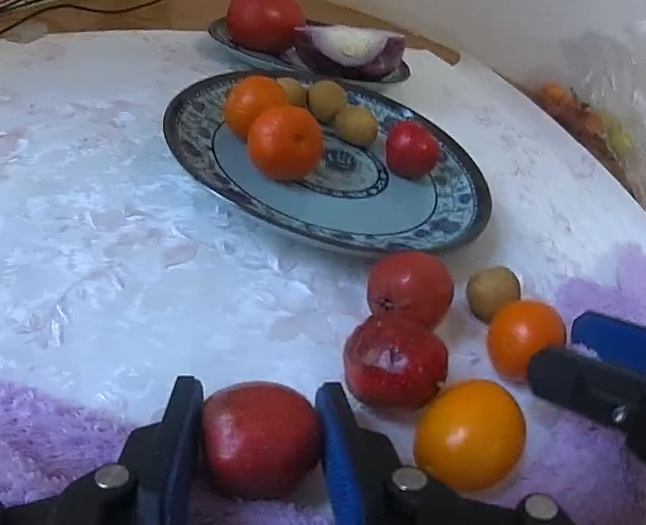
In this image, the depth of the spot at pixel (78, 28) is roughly 34.3 centimeters.
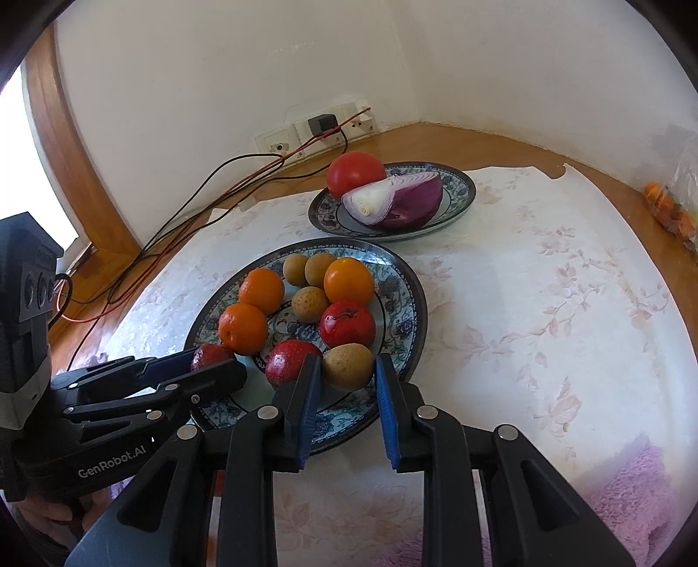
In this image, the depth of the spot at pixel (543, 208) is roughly 20.2 centimeters.
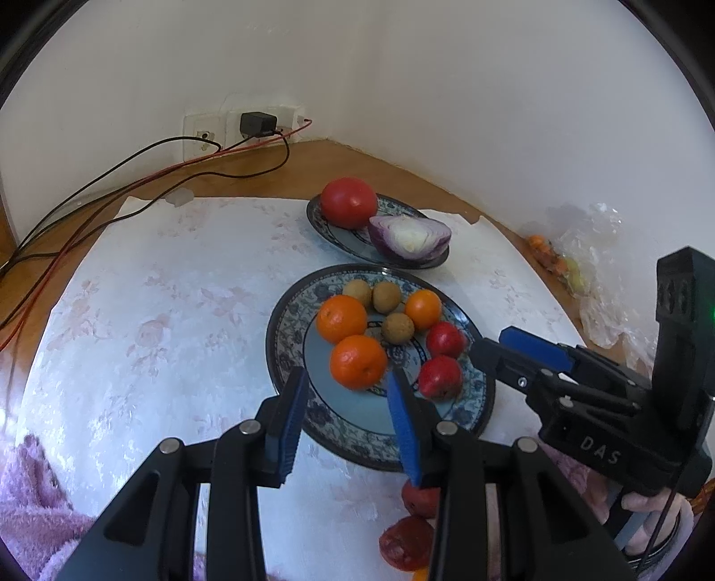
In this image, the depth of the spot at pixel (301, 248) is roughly 27.2 centimeters.
